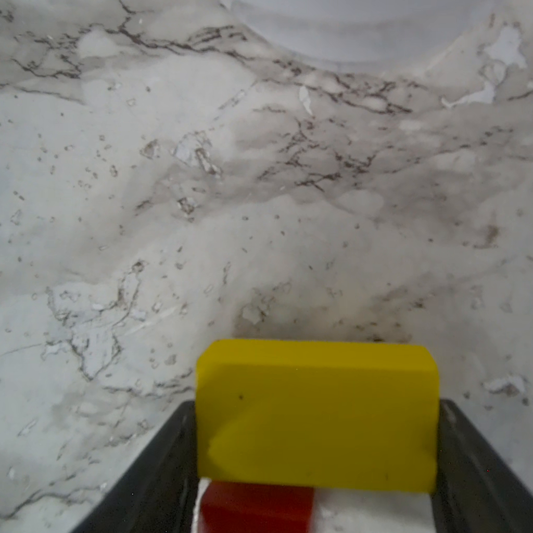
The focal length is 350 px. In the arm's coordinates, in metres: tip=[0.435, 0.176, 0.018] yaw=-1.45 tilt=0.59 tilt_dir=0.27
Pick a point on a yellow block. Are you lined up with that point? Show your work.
Yellow block: pixel (316, 413)
Going straight down, the gripper lands at: (309, 424)
Offset right in the image: about 0.003 m
Offset up in the image: about 0.006 m
Image right, in the arm's axes = (cos(yaw), sin(yaw)) = (cos(-1.45), sin(-1.45)) = (0.121, -0.993)
Image up, in the arm's axes = (-sin(yaw), cos(yaw)) = (0.993, 0.121)
Move = offset right * image right + offset up * image up = 0.003 * (0.121, -0.993) + 0.006 * (0.993, 0.121) = (0.006, -0.002) m
New position = tip + move = (0.435, 0.176) + (0.006, -0.002) = (0.441, 0.174) m
Length of the move = sqrt(0.006^2 + (-0.002)^2) = 0.006 m
Lined up (within 0.02 m)? 0.006 < 0.02, so yes
